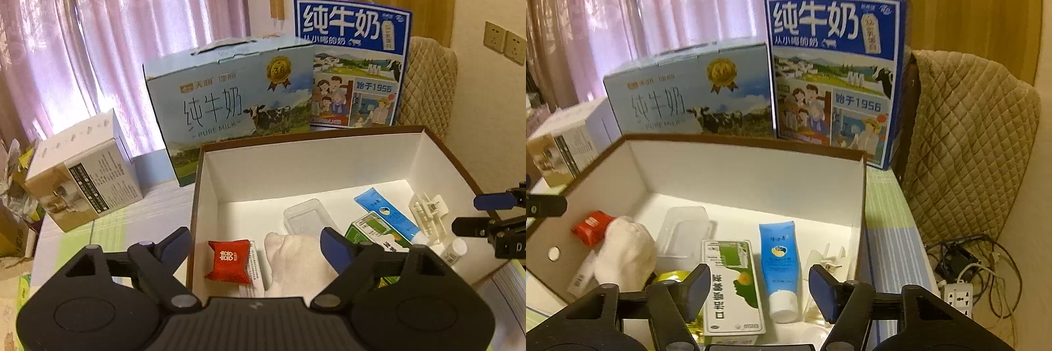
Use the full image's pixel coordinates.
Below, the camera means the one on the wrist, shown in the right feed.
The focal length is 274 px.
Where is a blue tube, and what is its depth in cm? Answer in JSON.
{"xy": [779, 266], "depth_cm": 29.5}
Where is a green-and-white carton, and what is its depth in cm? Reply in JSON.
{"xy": [733, 291], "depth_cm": 25.0}
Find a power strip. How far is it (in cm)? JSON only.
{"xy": [959, 297], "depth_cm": 44.6}
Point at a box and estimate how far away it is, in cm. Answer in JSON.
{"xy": [746, 171], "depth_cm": 33.5}
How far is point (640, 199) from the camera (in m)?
0.420
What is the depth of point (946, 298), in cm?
45.9
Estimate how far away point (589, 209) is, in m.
0.320
